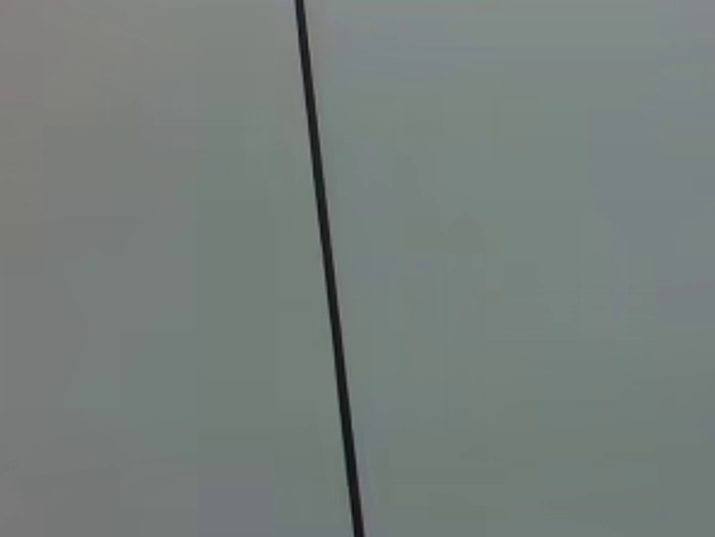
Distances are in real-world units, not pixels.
**Question:** How far is point <550, 268> to point <22, 97>?
**Answer:** 0.200 meters.

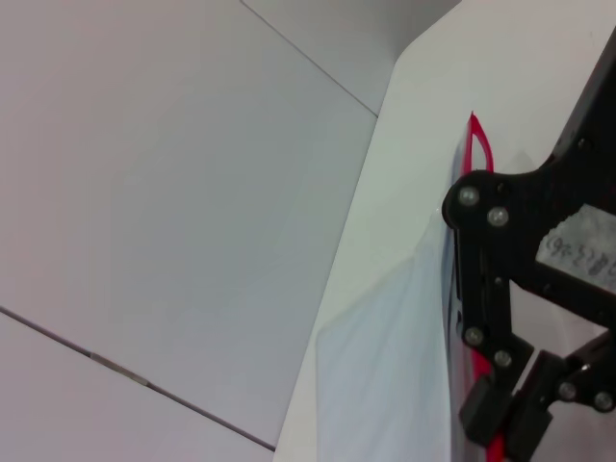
**Question:** How far is point <342, 66> to point <269, 299>?
**Answer:** 0.303 meters.

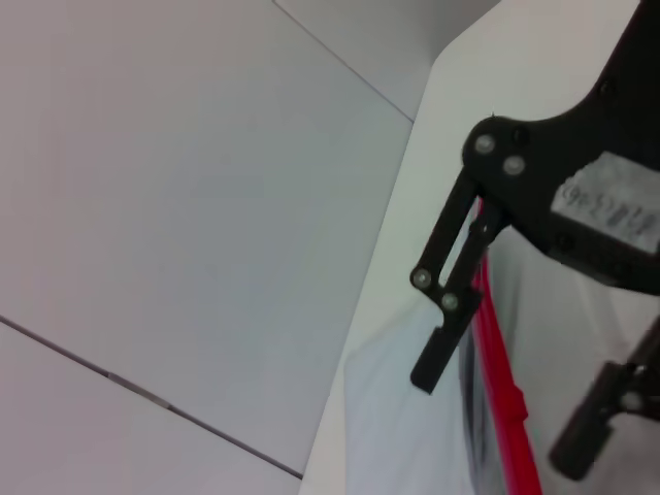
**Question:** How far is point <57, 225> to point <404, 105>?
**Answer:** 0.400 meters.

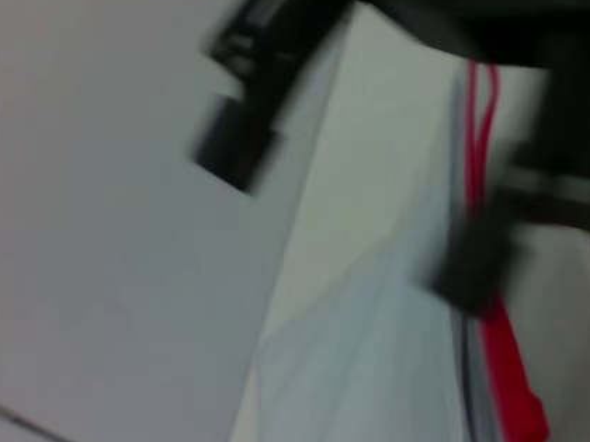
**Question:** How far is point <183, 258> to point <38, 303>?
**Answer:** 0.098 meters.

